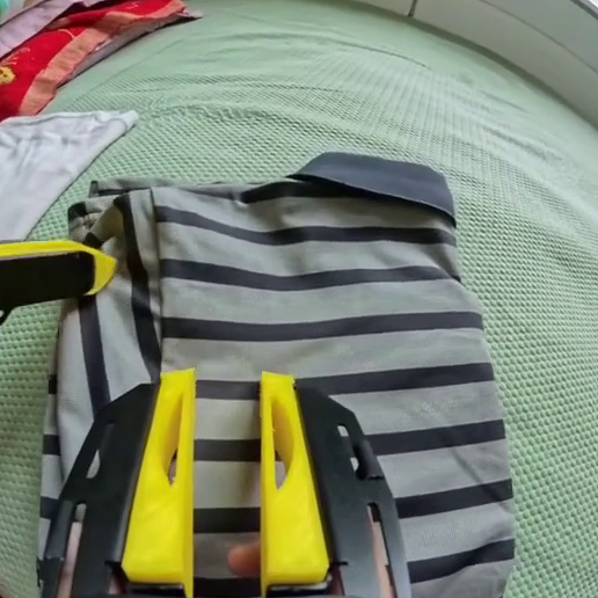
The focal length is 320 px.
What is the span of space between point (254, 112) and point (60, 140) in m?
0.22

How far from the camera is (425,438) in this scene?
0.17 metres

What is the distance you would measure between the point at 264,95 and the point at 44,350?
361mm

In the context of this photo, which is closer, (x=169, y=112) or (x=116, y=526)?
(x=116, y=526)

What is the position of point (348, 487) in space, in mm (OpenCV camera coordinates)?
(14, 46, 72)

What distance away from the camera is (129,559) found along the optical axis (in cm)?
4.5

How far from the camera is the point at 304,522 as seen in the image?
0.06 meters

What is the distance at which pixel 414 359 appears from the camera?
189 millimetres

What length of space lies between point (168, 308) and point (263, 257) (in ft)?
0.23

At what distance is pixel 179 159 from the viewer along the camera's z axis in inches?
11.06

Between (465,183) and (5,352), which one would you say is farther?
(465,183)

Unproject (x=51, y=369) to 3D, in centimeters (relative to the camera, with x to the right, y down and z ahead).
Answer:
(-15.9, 3.7, 16.6)

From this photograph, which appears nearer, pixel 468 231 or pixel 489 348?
pixel 489 348

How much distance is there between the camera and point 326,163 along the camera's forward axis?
244 mm

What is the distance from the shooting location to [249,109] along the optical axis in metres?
0.34

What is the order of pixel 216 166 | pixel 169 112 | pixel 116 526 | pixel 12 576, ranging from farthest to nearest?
pixel 169 112
pixel 216 166
pixel 12 576
pixel 116 526

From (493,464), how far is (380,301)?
123 mm

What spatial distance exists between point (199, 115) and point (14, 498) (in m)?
0.40

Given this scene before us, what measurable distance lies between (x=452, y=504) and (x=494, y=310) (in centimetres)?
15.6

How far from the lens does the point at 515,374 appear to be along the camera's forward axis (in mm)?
217

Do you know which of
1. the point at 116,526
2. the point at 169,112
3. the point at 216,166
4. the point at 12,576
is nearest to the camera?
the point at 116,526

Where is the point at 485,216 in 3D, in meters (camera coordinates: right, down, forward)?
(0.180, -0.087, 0.295)

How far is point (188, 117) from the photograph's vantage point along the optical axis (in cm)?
32.5
